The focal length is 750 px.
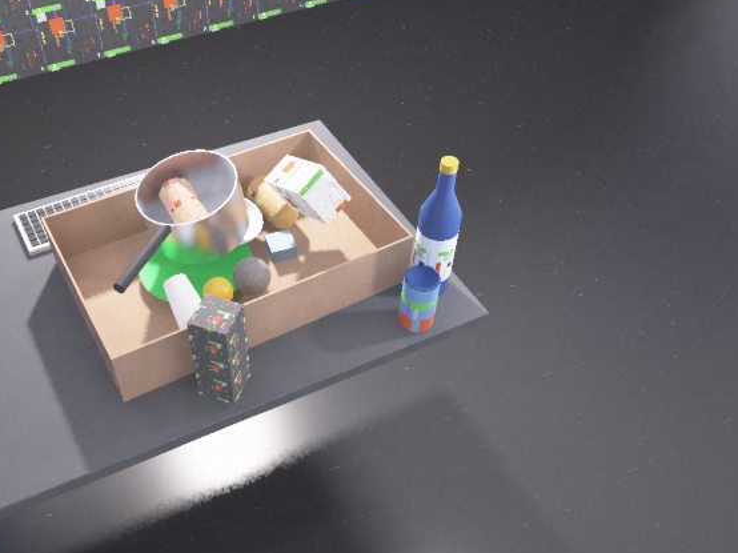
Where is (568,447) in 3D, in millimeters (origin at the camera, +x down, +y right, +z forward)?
(467, 543, 2089)

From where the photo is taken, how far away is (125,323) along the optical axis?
1.393m

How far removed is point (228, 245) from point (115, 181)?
433mm

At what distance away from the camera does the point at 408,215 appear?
272.8 cm

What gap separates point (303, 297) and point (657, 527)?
1.184m

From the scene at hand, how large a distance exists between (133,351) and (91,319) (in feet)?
0.353

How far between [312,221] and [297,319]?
0.300 m

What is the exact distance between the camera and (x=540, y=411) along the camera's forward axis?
216.6 cm

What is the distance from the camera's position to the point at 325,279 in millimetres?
1369

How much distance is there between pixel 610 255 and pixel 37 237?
6.174 ft

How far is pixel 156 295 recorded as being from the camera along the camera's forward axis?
4.651 ft

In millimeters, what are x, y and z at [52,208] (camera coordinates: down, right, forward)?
(-149, -687, 1586)

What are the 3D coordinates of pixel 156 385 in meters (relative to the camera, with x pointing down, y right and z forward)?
(0.193, -0.374, 1.293)

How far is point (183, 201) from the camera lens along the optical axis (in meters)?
1.433

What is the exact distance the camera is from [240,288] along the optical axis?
1.406 meters

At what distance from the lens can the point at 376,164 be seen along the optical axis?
9.600ft

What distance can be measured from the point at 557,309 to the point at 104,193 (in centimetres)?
146.8

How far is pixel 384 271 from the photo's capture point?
1.457 meters
